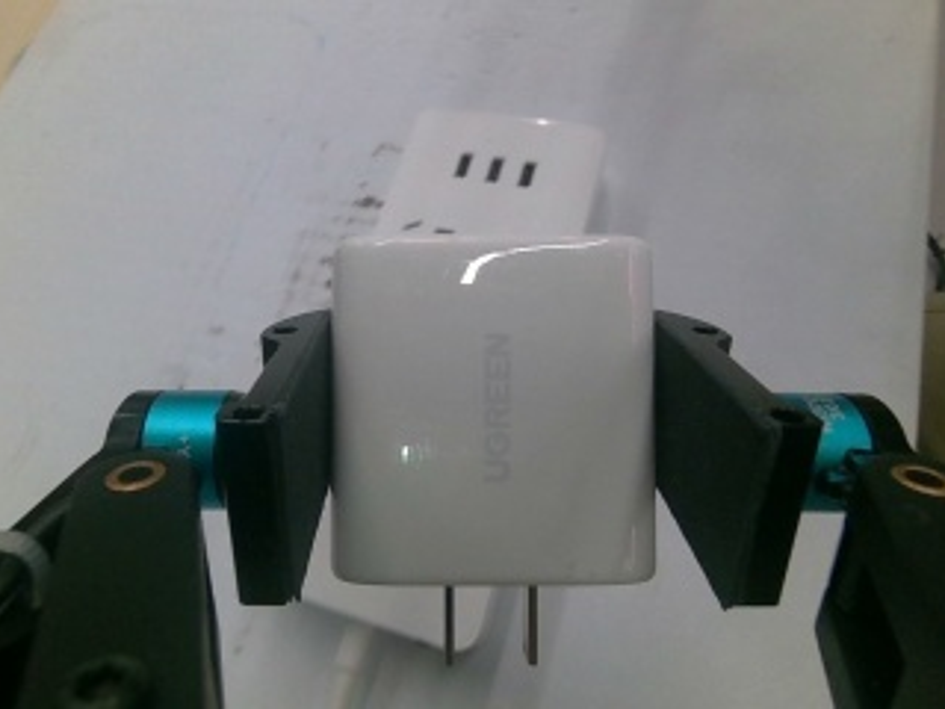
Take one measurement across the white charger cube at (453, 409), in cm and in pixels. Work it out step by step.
Physical span ≈ 4.2 cm
Edge pixels: (338, 409), (651, 409)
Span in pixels = 651 - 338 = 313 px
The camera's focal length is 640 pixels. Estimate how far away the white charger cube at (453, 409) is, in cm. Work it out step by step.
Distance from the camera = focal length · physical span / span in pixels = 640 · 4.2 / 313 = 8.6 cm
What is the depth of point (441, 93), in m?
0.332
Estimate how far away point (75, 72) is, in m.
0.388
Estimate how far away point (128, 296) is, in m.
0.316
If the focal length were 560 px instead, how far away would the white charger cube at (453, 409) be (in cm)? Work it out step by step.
Distance from the camera = focal length · physical span / span in pixels = 560 · 4.2 / 313 = 7.5 cm
